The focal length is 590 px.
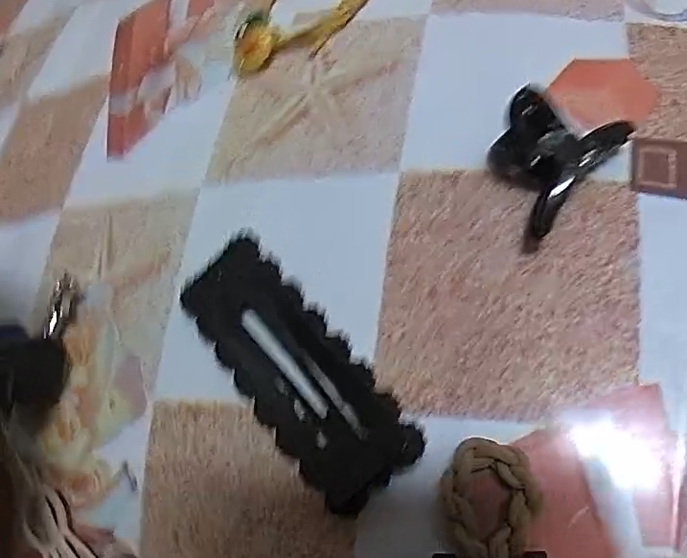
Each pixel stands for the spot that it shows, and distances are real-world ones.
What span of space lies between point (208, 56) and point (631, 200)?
16.0 cm

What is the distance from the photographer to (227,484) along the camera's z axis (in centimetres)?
14.4

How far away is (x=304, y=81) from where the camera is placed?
192 millimetres

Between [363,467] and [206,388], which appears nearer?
[363,467]

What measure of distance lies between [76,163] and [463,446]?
18.1 centimetres

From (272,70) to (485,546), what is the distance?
6.51 inches

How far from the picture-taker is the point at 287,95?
19.1 centimetres

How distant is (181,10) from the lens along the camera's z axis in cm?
23.6

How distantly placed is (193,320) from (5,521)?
9.7 cm

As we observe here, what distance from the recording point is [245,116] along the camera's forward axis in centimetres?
19.3

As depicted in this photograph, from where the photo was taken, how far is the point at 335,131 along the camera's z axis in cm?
17.8

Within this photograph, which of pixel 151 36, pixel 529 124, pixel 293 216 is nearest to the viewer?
pixel 529 124

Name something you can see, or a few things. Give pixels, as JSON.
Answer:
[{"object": "braided tan hair tie", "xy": [491, 515]}]

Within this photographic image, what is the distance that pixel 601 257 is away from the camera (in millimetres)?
138

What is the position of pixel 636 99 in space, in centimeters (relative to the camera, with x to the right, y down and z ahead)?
(8.1, -5.8, 15.5)

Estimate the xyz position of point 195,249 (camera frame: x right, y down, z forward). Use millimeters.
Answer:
(-45, -10, 176)

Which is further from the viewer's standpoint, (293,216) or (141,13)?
(141,13)

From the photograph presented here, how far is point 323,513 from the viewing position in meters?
0.134
